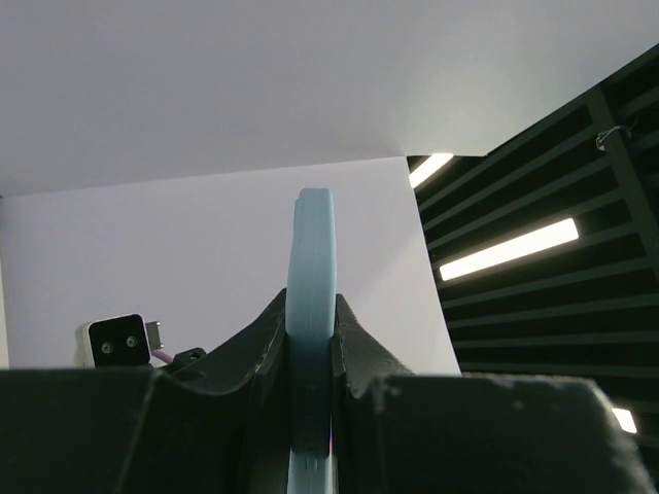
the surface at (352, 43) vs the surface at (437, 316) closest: The surface at (352, 43).
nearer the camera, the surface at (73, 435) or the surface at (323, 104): The surface at (73, 435).
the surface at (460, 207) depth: 2617 millimetres.
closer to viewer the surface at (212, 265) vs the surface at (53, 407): The surface at (53, 407).
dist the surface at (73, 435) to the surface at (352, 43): 649 millimetres.
